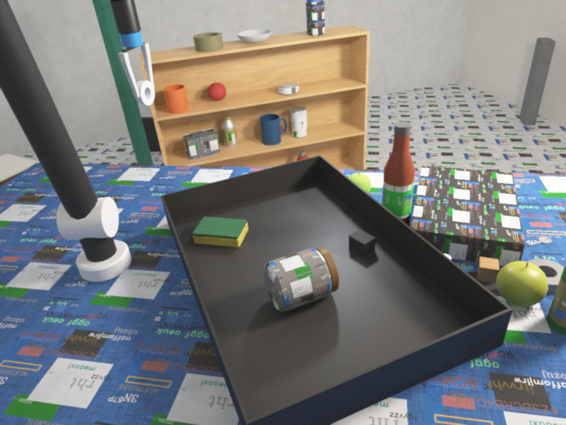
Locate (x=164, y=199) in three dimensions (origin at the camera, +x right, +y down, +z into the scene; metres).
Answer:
(-0.266, -0.029, 0.981)

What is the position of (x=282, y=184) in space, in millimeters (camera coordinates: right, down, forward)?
(-1, -70, 1087)

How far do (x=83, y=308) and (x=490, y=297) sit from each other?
0.69 m

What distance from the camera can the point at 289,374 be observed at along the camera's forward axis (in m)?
0.64

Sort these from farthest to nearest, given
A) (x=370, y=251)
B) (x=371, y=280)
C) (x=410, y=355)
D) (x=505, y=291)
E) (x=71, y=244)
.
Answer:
(x=71, y=244) > (x=370, y=251) > (x=371, y=280) > (x=505, y=291) > (x=410, y=355)

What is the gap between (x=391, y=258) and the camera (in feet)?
2.77

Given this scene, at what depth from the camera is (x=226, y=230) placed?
0.92 meters

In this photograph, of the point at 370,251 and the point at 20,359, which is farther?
the point at 370,251

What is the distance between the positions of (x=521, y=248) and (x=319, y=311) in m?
0.38

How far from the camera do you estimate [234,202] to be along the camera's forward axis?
1058 millimetres

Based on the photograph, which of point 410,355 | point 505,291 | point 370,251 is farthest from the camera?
point 370,251

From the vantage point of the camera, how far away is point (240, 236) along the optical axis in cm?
91.2

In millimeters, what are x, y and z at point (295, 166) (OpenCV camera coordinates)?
(31, -114, 1076)

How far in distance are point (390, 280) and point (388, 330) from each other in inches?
4.68

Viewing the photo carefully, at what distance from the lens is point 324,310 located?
2.434ft

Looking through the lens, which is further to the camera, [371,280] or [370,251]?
[370,251]

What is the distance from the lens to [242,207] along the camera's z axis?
1.05 m

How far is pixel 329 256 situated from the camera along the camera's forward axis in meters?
0.73

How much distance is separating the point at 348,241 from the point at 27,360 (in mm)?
607

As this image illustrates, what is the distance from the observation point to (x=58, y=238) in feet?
3.27

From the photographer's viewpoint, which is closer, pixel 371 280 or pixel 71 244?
pixel 371 280

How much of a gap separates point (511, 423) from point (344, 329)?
25.4 centimetres

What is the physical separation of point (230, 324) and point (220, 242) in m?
0.23
